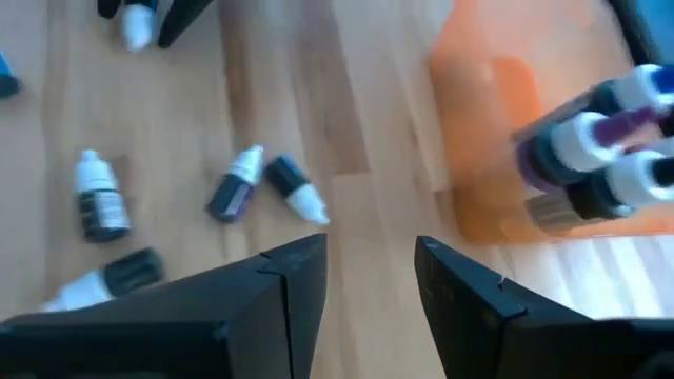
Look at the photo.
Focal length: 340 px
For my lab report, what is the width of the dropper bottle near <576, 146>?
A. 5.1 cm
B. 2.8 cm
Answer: B. 2.8 cm
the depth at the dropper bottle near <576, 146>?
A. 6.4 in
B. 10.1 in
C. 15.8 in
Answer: A. 6.4 in
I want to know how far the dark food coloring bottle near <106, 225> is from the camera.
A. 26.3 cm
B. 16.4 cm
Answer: B. 16.4 cm
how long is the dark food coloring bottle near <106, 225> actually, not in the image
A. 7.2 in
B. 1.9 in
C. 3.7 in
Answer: B. 1.9 in
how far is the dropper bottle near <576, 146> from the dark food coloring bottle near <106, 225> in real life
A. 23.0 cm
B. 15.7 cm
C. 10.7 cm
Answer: A. 23.0 cm
